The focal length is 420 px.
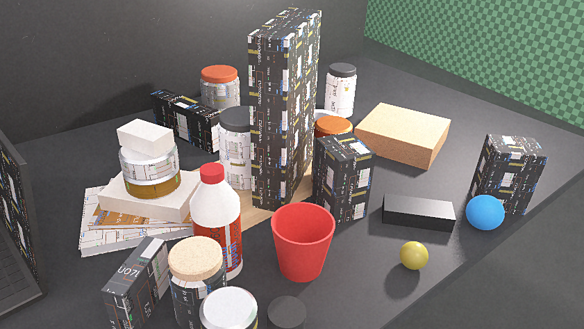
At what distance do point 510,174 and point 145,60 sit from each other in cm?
79.3

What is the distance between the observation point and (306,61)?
2.162 ft

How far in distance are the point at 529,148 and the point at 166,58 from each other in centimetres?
78.6

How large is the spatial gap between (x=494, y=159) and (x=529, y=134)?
1.233ft

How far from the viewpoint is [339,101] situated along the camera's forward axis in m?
0.978

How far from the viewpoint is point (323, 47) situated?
1.305m

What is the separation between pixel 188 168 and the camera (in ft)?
2.663

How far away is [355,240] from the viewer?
65.7 cm

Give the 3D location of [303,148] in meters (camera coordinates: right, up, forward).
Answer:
(0.021, 0.029, 0.756)

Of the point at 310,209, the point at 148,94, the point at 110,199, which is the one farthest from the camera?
the point at 148,94

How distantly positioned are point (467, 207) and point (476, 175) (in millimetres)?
97

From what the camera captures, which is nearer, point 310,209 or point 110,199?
point 310,209

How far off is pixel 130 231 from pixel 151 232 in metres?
0.033

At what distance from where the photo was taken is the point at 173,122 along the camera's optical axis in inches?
35.24

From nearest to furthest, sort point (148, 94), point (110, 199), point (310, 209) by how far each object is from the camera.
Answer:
point (310, 209), point (110, 199), point (148, 94)

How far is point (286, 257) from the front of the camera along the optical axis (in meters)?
0.553

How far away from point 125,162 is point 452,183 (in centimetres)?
57.8

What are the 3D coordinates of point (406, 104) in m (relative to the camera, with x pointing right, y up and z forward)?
(0.298, 0.155, 1.093)

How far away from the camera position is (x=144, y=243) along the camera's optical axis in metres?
0.529

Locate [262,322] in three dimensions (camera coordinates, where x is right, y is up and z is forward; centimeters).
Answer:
(-3.8, -19.8, 52.6)

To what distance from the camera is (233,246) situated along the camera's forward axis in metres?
0.556
